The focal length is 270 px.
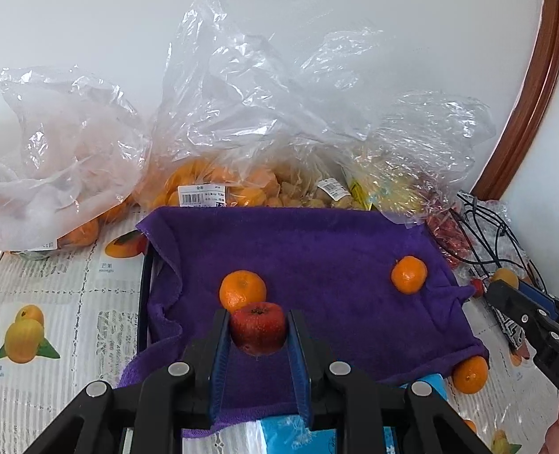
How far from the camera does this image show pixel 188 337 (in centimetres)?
20.8

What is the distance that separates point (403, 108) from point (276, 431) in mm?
262

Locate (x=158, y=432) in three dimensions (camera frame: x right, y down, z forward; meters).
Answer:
(-0.027, 0.047, 0.045)

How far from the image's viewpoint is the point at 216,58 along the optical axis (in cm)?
12.7

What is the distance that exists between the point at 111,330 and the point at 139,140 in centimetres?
16.3

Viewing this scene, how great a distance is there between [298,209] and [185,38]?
8.41 inches

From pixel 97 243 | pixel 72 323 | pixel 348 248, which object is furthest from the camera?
pixel 348 248

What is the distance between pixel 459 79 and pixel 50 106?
0.559 m

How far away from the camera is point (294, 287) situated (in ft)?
0.886

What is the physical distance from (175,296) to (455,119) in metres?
0.288

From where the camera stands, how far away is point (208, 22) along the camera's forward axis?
119 millimetres

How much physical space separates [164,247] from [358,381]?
0.722 feet

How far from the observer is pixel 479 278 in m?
0.328

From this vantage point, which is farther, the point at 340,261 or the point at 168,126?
the point at 340,261

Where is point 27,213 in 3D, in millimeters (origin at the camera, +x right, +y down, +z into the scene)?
(-212, -17, 158)

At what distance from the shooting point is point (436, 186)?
23.3 cm

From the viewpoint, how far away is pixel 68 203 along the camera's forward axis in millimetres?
163

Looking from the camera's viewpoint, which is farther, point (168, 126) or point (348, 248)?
point (348, 248)

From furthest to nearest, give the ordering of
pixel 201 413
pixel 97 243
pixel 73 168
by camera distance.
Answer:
pixel 97 243 > pixel 73 168 > pixel 201 413

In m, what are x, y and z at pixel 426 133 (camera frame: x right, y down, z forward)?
(0.131, -0.084, 0.207)

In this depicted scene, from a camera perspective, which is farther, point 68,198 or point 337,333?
point 337,333

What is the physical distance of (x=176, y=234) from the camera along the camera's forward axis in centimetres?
26.8

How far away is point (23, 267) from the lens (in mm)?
206
